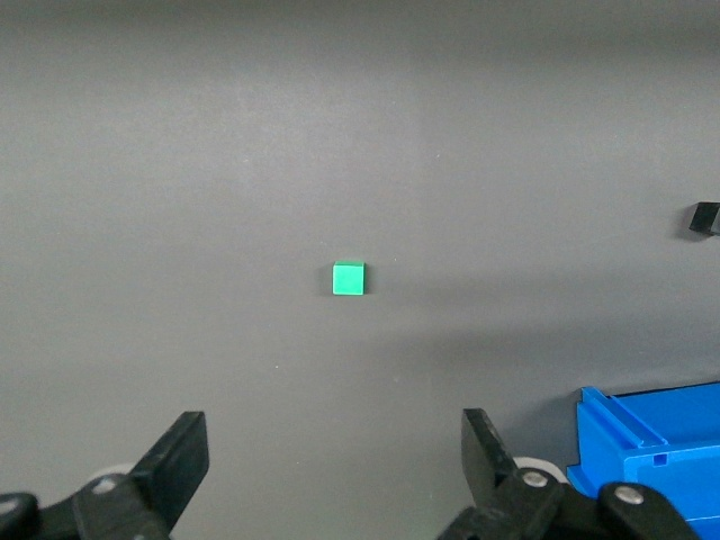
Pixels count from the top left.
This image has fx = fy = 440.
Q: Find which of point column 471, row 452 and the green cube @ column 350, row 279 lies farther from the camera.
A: green cube @ column 350, row 279
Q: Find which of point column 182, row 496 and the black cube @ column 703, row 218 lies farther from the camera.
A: black cube @ column 703, row 218
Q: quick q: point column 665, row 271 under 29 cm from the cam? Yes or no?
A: no
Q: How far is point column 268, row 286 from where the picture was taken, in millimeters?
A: 563
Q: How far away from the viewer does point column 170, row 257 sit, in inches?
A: 22.0
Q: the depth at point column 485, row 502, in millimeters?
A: 112
